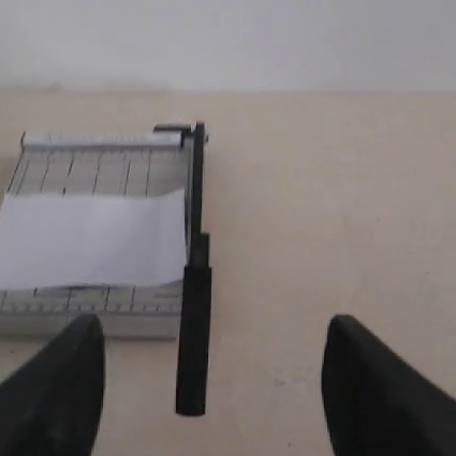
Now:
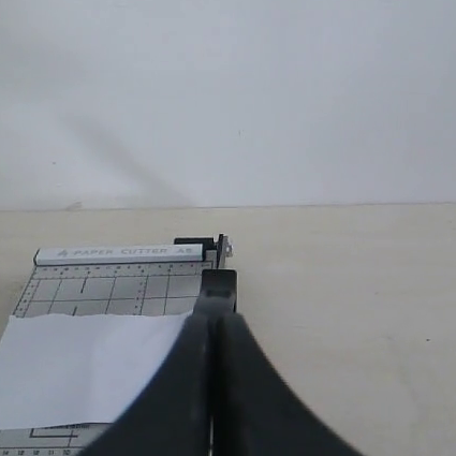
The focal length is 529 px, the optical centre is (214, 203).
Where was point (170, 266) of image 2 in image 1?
[150, 152]
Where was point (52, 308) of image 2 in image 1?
[43, 187]
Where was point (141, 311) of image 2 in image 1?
[125, 192]
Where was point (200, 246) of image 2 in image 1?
[178, 134]
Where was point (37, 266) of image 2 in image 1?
[24, 148]
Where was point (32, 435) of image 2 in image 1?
[36, 294]
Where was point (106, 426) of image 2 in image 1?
[101, 287]
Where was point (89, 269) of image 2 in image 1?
[74, 153]
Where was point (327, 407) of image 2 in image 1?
[283, 273]
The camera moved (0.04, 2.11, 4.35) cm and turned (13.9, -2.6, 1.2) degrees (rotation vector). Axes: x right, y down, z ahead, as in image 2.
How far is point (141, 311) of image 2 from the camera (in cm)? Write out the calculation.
Match in image 1: (125, 192)
Lens distortion: small
With the camera's turn undone = (125, 192) rotated by (-13.9, 2.6, -1.2) degrees = (149, 324)
Disparity in y = 324 − 311 = 13 px
Pixels from centre = 324 − 203 = 121 px
Depth = (focal length × move down − pixels from centre × move ahead) / disparity = (529 × 2.11 − 121 × 4.35) / 13 = (1116.19 − 526.35) / 13 = 589.84 / 13 = 45.4 cm
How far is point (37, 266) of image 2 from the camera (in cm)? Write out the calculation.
Match in image 1: (24, 148)
Lens distortion: small
With the camera's turn undone = (24, 148) rotated by (-13.9, 2.6, -1.2) degrees = (50, 281)
Disparity in y = 281 − 266 = 15 px
Pixels from centre = 281 − 203 = 78 px
Depth = (focal length × move down − pixels from centre × move ahead) / disparity = (529 × 2.11 − 78 × 4.35) / 15 = (1116.19 − 339.3) / 15 = 776.89 / 15 = 51.8 cm
